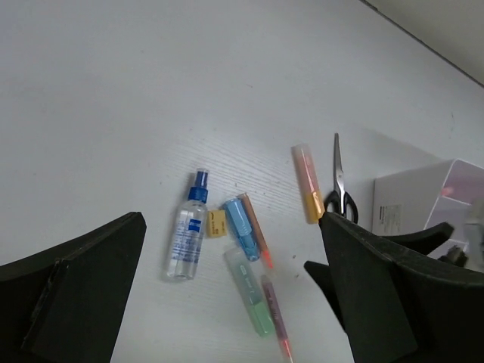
### Starting at the middle of the photo, does the path to the scissors head away from or towards the right border?
a) away from
b) towards
b

### Measuring horizontal pixel position from the image's left edge, is the scissors farther from that edge than the bottle at column 185, row 247?
a) yes
b) no
a

